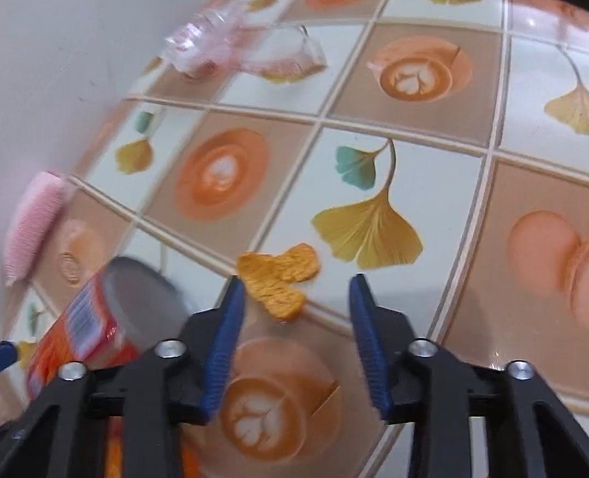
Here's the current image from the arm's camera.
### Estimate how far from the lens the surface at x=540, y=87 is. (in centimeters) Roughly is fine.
approximately 14cm

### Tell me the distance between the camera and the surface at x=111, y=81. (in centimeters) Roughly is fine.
approximately 32cm

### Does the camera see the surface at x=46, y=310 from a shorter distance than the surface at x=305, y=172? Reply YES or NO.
NO

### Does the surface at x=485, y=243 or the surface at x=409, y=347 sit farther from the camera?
the surface at x=485, y=243

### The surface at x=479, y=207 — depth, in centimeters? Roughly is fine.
approximately 13cm

